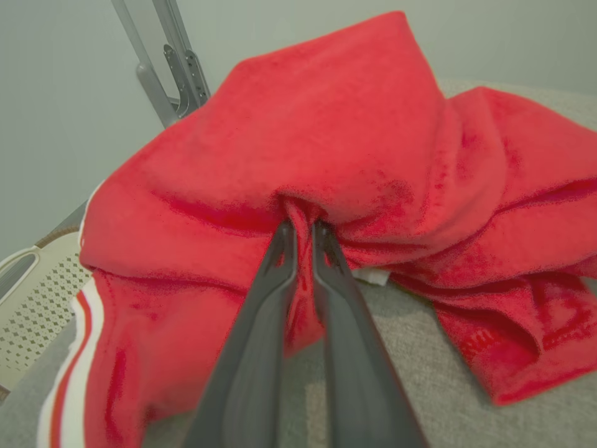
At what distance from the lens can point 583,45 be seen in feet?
1.299

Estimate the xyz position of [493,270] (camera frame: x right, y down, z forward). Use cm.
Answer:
(6.8, 1.6, 10.6)

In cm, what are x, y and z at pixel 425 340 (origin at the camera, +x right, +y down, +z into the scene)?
(4.8, 4.4, 11.8)

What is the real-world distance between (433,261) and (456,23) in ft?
1.648

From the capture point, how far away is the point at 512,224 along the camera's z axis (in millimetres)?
109

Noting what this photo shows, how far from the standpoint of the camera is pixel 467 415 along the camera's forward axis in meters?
0.100

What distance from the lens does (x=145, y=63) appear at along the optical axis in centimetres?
65.6

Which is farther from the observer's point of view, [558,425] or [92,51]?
[92,51]

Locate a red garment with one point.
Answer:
[345,125]

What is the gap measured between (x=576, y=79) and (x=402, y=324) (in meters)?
0.541

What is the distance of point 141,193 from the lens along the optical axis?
14.0cm

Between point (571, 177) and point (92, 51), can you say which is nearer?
point (571, 177)

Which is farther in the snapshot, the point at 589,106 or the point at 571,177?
the point at 589,106

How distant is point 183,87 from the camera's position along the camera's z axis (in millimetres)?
810

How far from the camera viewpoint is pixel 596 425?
0.302ft

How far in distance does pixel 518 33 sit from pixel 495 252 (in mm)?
493

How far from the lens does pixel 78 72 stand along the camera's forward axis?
55.1 centimetres

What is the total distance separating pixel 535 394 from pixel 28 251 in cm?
64.6
